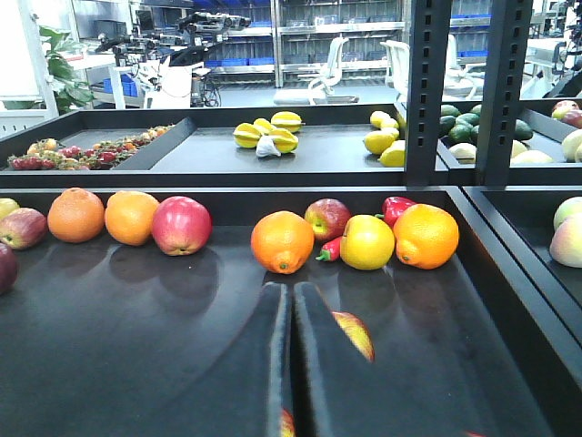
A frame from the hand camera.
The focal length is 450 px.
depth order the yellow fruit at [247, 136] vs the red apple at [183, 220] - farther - The yellow fruit
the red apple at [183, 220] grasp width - 93 mm
